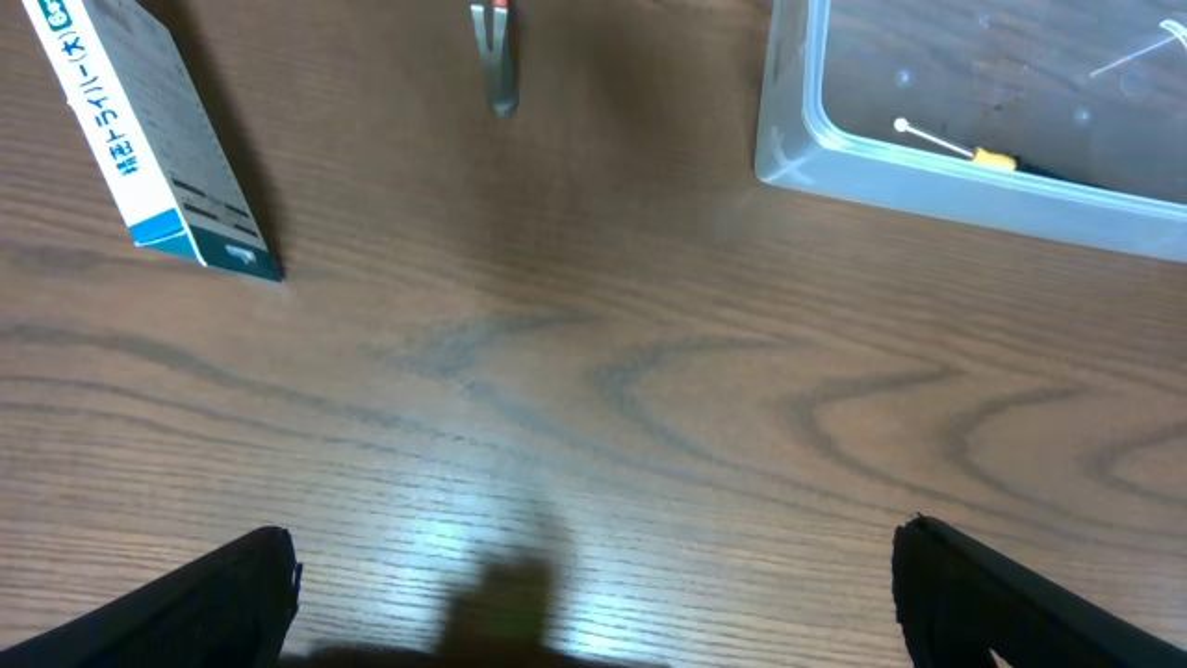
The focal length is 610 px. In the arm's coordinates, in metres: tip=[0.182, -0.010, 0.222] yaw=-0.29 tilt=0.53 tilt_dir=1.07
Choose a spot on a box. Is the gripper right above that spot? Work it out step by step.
Box: at (114, 54)
Where the gripper would land: (543, 422)
Offset right in the picture ≈ -0.183 m
Offset up in the picture ≈ 0.156 m
Picture right, in the arm's axes = (cos(yaw), sin(yaw)) = (cos(-0.29), sin(-0.29)) = (0.958, -0.286)
Picture up, in the arm's axes = (-sin(yaw), cos(yaw)) = (0.286, 0.958)
Move = offset right * picture right + offset up * picture up = -0.183 * (0.958, -0.286) + 0.156 * (0.286, 0.958) = (-0.131, 0.202) m
Target = tip + move = (0.182, -0.010) + (-0.131, 0.202) = (0.051, 0.192) m
Distance to move = sqrt((-0.131)^2 + 0.202^2) = 0.241 m
Lined up (within 0.02 m)? 0.241 >= 0.02, so no
